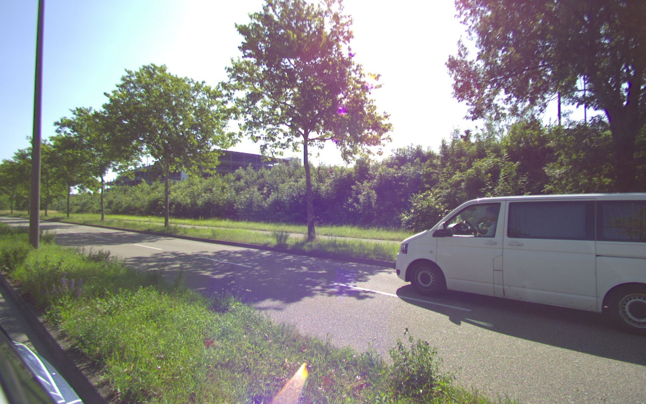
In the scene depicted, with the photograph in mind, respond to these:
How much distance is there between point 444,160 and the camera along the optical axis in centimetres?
2832

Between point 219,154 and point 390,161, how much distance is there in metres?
14.8

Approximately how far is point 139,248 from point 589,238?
47.7ft

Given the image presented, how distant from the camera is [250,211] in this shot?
3642 cm

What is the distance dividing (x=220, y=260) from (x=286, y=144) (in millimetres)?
8671

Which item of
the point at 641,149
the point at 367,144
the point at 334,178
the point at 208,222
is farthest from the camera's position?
the point at 208,222

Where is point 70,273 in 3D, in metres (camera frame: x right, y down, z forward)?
(-4.23, 1.17, 5.76)

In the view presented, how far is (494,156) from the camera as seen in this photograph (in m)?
24.2

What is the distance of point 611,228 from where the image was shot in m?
4.80

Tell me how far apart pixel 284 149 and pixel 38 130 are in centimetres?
965

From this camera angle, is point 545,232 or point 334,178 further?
point 334,178

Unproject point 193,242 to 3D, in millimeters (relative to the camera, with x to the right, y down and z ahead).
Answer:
(-6428, 1956, 17071)

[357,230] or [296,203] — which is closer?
[357,230]

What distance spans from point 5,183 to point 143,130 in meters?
60.7

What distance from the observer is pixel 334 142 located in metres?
16.9

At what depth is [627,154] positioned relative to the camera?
15.2 m

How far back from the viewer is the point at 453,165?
2662cm

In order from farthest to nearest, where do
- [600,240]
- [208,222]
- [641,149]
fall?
[208,222] → [641,149] → [600,240]

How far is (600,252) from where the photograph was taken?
4.78 meters

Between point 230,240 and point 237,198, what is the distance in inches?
994

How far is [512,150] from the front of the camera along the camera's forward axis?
2344 cm

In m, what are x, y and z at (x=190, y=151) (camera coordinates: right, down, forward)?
(-8.37, -3.08, 21.70)

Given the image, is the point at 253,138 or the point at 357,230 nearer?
the point at 253,138
